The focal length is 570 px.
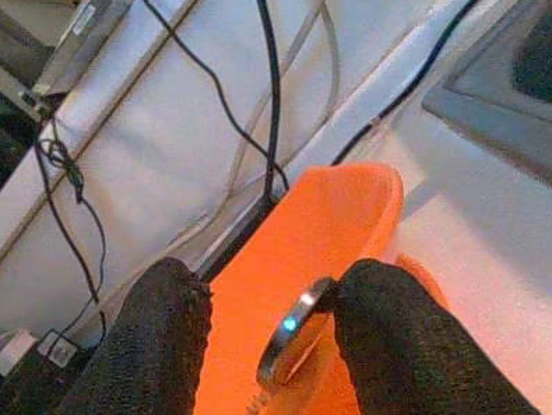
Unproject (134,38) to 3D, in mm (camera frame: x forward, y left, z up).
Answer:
(502, 125, 149)

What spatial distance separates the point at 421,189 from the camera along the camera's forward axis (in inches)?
13.45

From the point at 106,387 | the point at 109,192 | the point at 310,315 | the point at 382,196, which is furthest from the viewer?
the point at 109,192

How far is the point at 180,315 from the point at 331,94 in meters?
0.467

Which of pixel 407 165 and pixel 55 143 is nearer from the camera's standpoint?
pixel 407 165

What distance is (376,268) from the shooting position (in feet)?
0.314

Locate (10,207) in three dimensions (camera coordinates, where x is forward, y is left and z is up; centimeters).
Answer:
(56.1, 27.3, 0.0)

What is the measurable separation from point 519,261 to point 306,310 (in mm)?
131

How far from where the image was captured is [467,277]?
22.7 cm

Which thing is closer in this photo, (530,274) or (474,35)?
(530,274)

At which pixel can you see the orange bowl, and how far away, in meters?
(333, 235), 0.235 meters

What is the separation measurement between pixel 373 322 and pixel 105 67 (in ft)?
1.582

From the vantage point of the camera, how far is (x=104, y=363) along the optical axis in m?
0.069

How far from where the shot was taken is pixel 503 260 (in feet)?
0.709

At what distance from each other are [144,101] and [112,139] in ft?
0.168

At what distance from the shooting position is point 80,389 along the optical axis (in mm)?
66

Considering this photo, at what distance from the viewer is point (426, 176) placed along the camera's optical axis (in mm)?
349

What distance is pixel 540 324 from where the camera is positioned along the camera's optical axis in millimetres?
174
